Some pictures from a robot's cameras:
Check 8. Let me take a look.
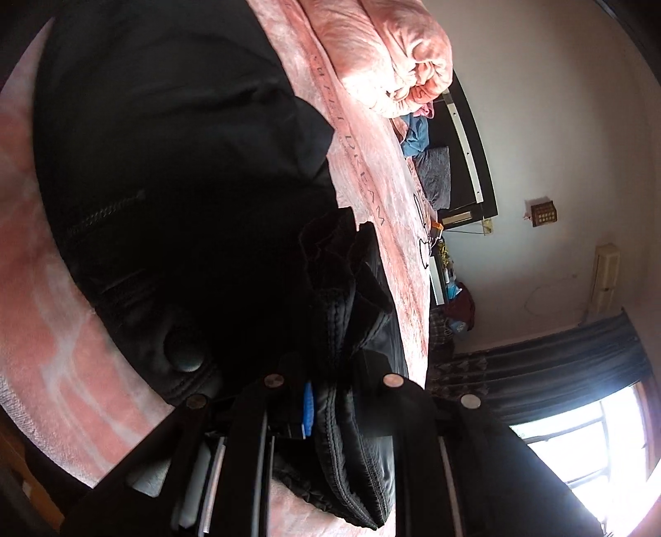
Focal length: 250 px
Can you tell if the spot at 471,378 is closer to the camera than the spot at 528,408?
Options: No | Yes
No
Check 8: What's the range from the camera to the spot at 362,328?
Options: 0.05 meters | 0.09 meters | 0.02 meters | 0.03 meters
0.09 meters
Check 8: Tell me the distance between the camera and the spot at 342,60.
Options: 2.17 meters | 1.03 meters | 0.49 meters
0.49 meters
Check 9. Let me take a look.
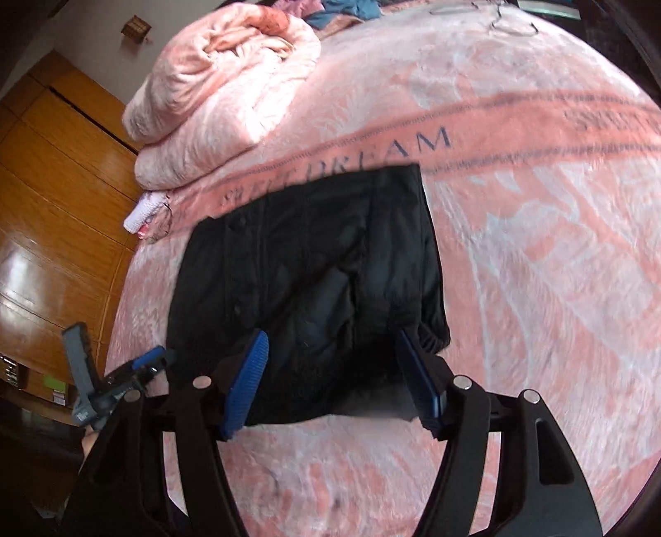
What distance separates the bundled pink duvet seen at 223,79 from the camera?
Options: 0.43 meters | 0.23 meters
0.43 meters
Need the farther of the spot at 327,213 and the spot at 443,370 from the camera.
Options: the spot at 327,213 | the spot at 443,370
the spot at 327,213
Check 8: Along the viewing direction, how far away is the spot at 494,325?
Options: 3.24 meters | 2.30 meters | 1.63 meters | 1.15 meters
2.30 meters
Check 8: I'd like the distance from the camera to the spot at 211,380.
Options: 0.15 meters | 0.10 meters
0.10 meters
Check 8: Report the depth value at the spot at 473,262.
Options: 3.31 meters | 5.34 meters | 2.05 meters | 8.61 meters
2.05 meters
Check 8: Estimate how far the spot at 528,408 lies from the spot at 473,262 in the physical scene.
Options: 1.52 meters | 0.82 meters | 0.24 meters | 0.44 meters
1.52 meters
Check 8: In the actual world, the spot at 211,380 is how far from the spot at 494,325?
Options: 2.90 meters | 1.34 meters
2.90 meters
